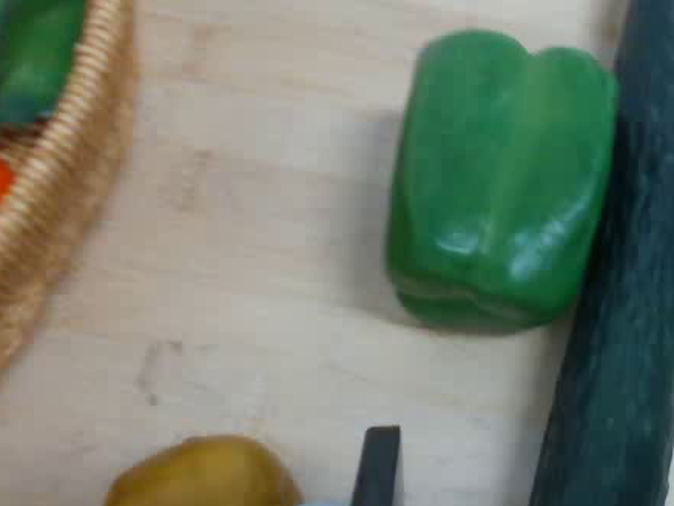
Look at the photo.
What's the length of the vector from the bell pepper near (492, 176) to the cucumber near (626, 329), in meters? approx. 0.057 m
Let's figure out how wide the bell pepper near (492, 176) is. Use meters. approx. 0.058 m
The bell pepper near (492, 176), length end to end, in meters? approx. 0.084 m
